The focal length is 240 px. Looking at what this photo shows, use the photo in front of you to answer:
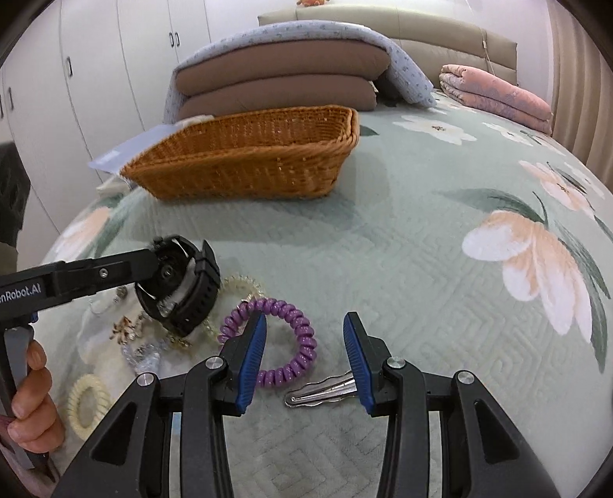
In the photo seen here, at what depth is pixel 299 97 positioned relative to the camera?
0.536 meters

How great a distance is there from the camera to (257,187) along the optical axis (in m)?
0.221

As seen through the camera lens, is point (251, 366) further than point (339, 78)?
No

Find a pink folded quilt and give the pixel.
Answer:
[497, 96]

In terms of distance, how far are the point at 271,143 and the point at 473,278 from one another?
307mm

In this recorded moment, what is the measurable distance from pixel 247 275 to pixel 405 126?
1.433 ft

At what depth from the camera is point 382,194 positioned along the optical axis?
228 mm

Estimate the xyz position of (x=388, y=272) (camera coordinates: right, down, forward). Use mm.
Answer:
(57, 16, 158)

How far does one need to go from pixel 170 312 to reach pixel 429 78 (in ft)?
5.677

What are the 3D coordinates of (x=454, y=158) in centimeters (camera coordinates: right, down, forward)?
(22.6, -14.0, 29.5)

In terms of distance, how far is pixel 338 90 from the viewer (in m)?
0.514

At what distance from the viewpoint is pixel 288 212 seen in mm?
217

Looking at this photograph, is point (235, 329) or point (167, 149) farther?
point (167, 149)

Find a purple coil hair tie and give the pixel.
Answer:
(285, 340)

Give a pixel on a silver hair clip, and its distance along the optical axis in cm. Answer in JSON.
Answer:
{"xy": [322, 392], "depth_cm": 10.3}

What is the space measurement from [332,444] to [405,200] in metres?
0.212

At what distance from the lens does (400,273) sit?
0.156 m

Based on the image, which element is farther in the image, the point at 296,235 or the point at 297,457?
the point at 296,235

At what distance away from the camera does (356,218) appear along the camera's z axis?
0.668 feet

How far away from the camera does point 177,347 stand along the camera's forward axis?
13.0cm
